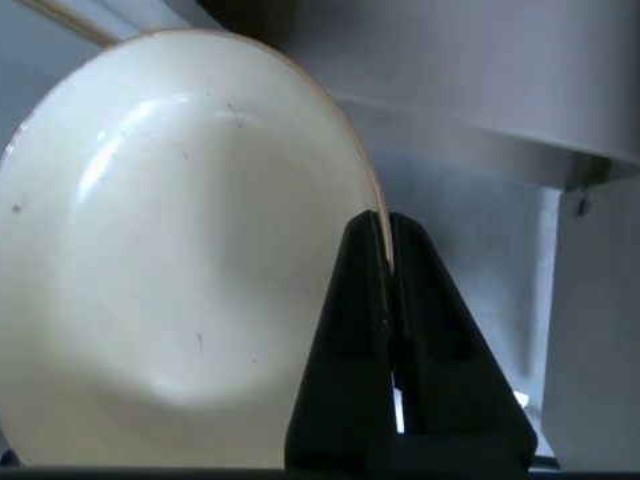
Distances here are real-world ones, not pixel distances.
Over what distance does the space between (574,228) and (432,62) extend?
34.3 centimetres

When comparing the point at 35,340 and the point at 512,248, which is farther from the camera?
the point at 512,248

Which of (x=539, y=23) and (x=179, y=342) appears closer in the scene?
(x=179, y=342)

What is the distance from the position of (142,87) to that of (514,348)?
86.6cm

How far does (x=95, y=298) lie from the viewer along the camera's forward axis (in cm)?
18.3

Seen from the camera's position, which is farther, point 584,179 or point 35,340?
point 584,179

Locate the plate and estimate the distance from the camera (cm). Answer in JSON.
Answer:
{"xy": [167, 240], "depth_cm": 18.4}

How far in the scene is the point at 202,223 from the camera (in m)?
0.180

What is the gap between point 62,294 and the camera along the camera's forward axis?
0.180 metres

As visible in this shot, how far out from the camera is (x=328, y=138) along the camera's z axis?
146 mm

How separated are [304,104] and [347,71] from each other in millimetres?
338

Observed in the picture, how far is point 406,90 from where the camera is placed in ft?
1.447

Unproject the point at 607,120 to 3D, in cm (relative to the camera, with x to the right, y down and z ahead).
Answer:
(27.6, -11.5, 39.6)

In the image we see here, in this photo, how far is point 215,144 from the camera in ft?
0.567

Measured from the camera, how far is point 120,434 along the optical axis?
0.549 feet

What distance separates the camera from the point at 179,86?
0.165 metres

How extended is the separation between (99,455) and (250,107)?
0.447ft

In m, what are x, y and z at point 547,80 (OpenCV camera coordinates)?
(0.222, -0.156, 0.407)
